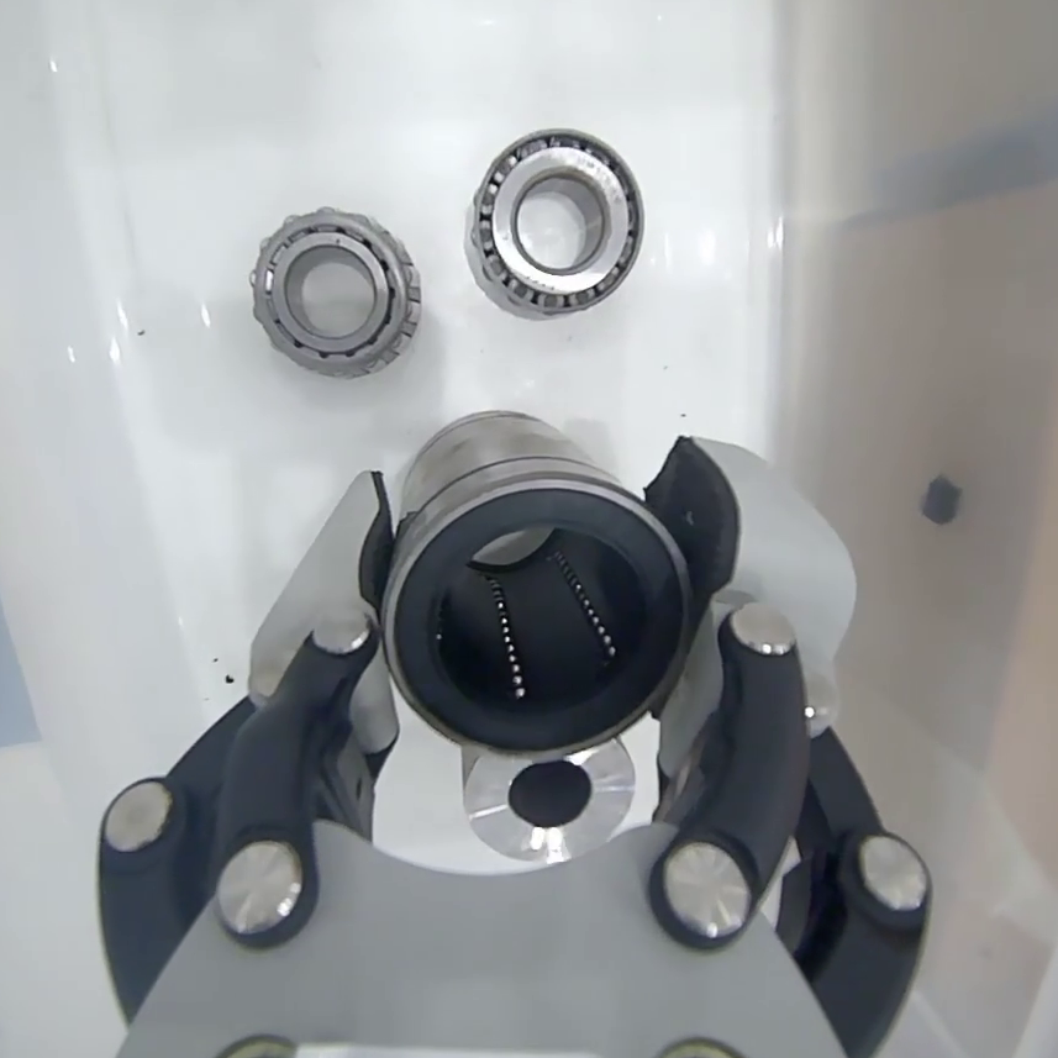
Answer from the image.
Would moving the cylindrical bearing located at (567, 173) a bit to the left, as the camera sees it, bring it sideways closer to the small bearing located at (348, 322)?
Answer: yes
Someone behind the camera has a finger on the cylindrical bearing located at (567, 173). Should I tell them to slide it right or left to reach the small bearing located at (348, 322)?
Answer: left
